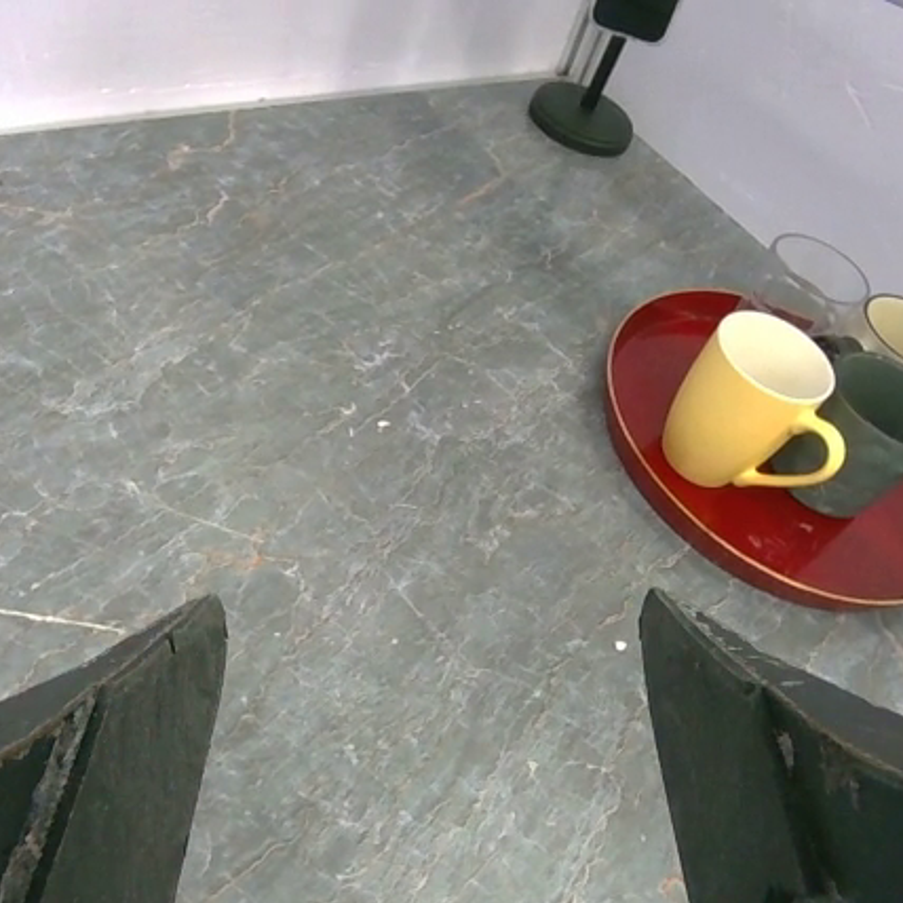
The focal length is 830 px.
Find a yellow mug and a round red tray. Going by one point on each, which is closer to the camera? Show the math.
Yellow mug: pixel (741, 399), depth ≈ 50.7 cm
Round red tray: pixel (642, 361), depth ≈ 64.4 cm
Compare the depths: 50.7 < 64.4
Answer: yellow mug
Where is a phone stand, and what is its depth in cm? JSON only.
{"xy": [581, 117], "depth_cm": 84.7}
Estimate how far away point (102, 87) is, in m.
0.649
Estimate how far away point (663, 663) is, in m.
0.134
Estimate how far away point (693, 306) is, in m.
0.688
